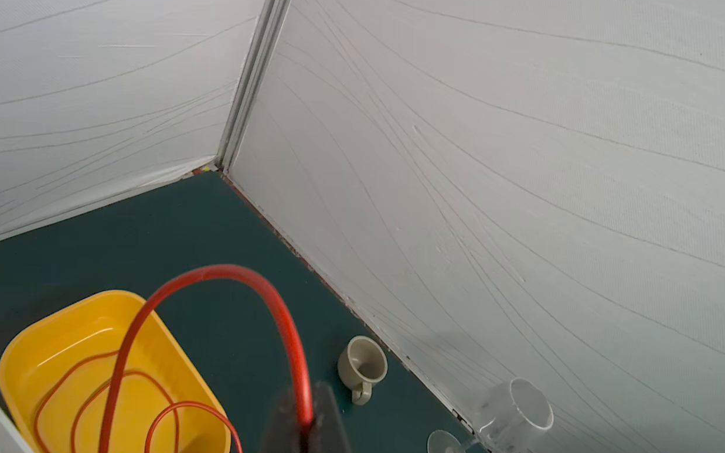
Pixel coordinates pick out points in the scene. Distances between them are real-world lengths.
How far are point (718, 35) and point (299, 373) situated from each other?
552mm

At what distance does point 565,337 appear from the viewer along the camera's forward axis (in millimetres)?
628

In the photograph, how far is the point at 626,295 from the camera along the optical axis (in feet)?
1.873

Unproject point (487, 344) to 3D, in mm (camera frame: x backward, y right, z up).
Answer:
(-693, 191, -172)

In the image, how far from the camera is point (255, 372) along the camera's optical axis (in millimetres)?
565

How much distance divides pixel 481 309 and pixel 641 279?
20.5 centimetres

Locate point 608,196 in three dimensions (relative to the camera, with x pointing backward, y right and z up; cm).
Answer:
(-53.9, 29.2, 3.9)

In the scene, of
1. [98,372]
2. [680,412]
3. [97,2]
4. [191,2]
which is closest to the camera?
[97,2]

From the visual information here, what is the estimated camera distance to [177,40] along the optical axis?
538mm

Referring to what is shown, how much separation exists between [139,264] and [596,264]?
64.5cm

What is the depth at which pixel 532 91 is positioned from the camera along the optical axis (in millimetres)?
535

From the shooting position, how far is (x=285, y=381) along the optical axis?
1.903 ft

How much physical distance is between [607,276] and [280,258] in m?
0.489

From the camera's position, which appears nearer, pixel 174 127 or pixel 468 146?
pixel 468 146

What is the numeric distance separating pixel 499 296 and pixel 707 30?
0.378 metres

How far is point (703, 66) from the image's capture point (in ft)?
1.505

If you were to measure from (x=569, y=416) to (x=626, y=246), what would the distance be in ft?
0.880

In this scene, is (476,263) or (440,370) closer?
(476,263)

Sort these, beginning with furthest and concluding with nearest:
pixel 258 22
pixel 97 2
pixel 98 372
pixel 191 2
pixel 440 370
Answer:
pixel 440 370
pixel 258 22
pixel 191 2
pixel 98 372
pixel 97 2

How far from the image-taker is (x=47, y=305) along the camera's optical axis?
46.7 centimetres

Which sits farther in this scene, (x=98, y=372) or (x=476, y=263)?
(x=476, y=263)

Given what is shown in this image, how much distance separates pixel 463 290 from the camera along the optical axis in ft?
2.233

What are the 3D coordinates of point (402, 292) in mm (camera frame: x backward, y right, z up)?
(-739, 63, -107)
